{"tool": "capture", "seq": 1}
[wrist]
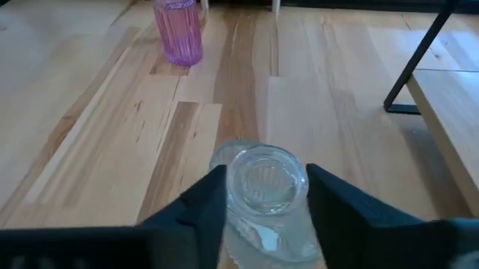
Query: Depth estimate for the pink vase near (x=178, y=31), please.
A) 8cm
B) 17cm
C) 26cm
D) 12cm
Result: C
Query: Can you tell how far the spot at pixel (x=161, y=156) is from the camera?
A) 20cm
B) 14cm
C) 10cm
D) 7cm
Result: A
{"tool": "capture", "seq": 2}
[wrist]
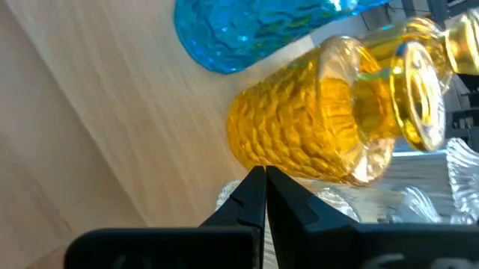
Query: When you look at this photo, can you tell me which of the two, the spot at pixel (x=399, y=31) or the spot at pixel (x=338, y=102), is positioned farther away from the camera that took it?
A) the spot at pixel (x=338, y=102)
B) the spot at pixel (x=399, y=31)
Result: B
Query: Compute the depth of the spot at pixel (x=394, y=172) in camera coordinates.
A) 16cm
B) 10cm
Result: A
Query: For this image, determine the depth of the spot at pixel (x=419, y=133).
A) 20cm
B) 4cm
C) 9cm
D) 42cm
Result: C
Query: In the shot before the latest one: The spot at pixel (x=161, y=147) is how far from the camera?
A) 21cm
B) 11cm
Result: A
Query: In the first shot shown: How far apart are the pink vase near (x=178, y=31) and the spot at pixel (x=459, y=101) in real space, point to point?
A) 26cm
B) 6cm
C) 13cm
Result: A
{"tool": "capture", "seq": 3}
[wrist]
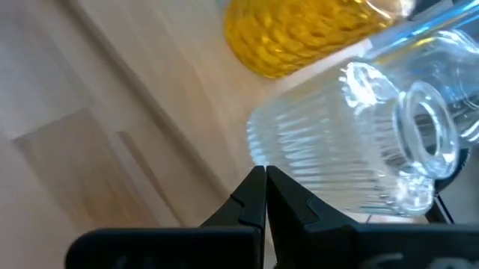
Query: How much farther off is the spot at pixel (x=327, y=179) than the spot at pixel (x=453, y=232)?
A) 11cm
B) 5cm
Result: A
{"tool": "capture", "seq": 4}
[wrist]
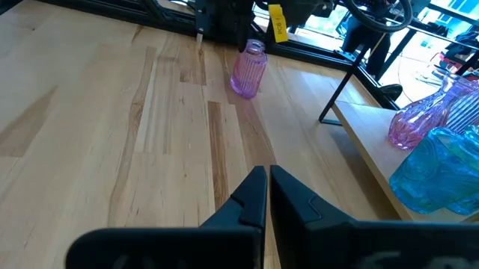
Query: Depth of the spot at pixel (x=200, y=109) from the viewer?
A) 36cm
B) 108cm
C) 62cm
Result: A
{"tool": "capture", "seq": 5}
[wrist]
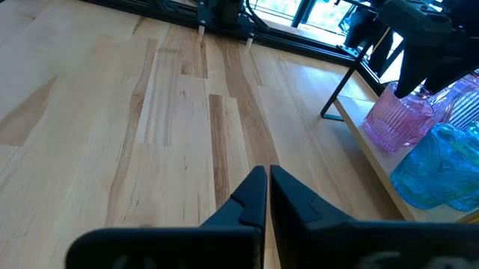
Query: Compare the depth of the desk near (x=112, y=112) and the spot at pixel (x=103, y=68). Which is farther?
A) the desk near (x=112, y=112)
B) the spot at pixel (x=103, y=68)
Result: B
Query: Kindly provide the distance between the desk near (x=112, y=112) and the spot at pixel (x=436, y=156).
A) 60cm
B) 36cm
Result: B
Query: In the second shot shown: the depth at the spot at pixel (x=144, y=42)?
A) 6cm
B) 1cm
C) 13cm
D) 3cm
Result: C
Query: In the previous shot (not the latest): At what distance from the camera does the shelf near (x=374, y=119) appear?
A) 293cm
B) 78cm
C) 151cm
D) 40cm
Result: D
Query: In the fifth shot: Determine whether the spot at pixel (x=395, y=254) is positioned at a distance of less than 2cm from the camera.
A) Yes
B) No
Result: B
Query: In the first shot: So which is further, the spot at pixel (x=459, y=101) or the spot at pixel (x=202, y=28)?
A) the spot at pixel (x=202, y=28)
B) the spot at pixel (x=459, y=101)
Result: A
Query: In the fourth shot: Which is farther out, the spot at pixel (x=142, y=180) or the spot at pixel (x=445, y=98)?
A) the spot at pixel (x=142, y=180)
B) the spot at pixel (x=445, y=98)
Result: B
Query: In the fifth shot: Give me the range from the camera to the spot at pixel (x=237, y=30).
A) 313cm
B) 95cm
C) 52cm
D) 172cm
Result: C
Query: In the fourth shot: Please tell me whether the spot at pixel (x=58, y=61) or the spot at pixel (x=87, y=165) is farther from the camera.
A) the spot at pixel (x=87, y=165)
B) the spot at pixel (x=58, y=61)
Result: B
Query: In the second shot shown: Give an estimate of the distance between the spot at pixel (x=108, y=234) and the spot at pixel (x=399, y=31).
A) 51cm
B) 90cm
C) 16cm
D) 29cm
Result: C
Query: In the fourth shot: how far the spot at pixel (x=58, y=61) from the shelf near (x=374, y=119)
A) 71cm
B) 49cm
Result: B
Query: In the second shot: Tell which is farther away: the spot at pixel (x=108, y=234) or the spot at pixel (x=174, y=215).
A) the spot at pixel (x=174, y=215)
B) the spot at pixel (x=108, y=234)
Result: A
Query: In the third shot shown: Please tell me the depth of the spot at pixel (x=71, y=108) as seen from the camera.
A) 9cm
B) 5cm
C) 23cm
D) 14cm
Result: D
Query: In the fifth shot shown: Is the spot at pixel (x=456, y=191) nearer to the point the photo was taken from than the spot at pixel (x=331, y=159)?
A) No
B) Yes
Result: B
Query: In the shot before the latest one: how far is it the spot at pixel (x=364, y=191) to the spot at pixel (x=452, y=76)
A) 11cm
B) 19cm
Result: B
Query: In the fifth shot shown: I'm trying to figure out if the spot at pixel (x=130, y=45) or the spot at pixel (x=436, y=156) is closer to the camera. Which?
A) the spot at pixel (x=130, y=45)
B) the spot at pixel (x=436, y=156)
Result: B
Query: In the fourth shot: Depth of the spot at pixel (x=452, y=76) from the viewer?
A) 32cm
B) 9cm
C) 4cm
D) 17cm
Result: A
